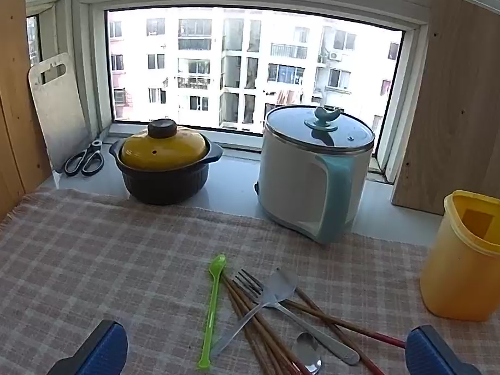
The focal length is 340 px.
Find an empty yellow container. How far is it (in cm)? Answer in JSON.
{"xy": [477, 257], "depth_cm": 32.1}
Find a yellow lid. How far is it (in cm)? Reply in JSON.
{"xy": [164, 166], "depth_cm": 49.3}
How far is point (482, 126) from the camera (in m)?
0.497
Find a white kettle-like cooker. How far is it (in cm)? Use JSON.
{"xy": [313, 172], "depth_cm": 43.9}
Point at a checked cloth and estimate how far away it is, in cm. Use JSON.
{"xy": [54, 279], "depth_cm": 39.5}
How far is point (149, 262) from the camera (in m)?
0.440
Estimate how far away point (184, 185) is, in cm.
52.9
